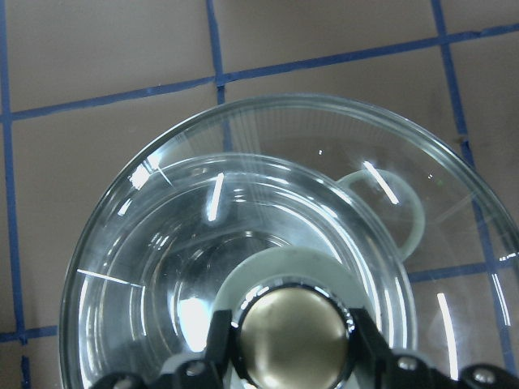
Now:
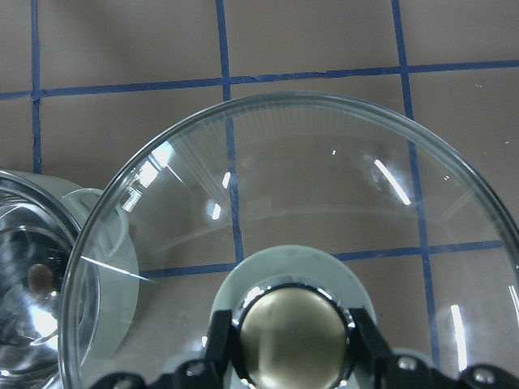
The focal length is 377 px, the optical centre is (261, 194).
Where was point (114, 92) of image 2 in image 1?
[311, 68]
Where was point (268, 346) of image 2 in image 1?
moved
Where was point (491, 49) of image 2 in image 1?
out of view
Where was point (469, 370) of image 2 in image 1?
on the gripper
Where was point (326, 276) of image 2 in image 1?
moved
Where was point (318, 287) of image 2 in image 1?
moved
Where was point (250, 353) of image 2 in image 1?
moved
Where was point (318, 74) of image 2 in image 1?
out of view
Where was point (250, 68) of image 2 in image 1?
[471, 21]
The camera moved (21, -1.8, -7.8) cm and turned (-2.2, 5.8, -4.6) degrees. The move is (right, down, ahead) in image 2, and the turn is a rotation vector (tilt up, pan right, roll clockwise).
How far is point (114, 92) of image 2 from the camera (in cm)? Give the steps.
Match in image 1: (311, 68)
Lens distortion: small
Without the rotation = (311, 68) rotated by (2.2, -5.8, 4.6) degrees = (284, 56)
Disparity in x = 284 - 114 = 170 px
Pixels from centre = 284 - 261 = 23 px
Depth = (focal length × move right - pixels from centre × move ahead) / disparity = (377 × 21 - 23 × (-7.8)) / 170 = (7917 - (-179.4)) / 170 = 8096.4 / 170 = 47.6 cm
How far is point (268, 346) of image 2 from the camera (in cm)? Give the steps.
Match in image 1: it moved, so can't triangulate
Depth ≈ 13.3 cm
